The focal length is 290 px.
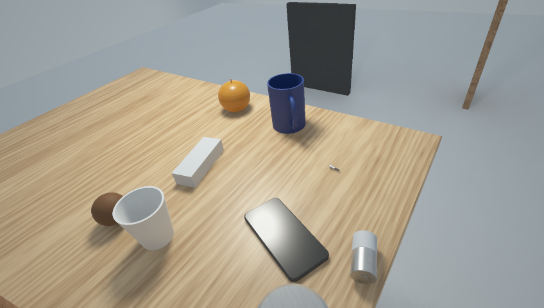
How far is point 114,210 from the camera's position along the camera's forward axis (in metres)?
0.42

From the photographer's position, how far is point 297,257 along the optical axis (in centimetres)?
41.1

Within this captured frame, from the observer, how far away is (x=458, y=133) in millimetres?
1964

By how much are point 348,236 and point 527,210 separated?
1540 mm

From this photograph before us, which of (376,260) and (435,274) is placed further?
(435,274)

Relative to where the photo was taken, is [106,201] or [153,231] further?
[106,201]

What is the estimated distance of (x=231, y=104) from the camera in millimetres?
720

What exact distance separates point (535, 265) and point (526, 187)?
0.50 m

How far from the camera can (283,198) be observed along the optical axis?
0.51 m

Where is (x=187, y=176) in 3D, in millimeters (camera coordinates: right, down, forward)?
(-158, 43, 543)

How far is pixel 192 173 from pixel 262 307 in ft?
1.11

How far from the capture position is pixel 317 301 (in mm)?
252

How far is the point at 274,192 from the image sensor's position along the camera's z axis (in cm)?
52.5

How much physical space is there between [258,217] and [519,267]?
1.37 meters

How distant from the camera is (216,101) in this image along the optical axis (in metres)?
0.82

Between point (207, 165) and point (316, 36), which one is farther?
point (316, 36)

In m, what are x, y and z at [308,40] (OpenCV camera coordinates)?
(0.307, -0.947, 2.417)
